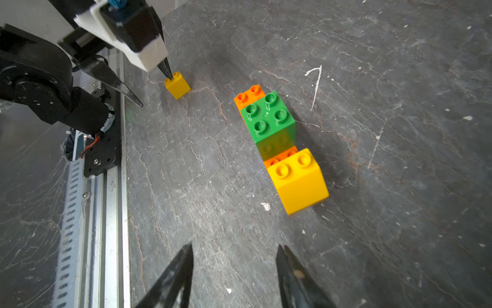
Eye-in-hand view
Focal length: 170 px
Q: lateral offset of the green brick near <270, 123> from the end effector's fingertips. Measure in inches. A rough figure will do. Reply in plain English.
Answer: My estimate is 1 inch to the right.
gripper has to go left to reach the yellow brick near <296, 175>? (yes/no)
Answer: No.
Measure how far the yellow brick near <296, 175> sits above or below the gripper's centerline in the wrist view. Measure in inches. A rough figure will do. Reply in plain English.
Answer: Estimate: 1 inch up.
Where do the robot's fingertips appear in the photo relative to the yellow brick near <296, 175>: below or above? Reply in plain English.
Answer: In the photo, the robot's fingertips are below the yellow brick near <296, 175>.
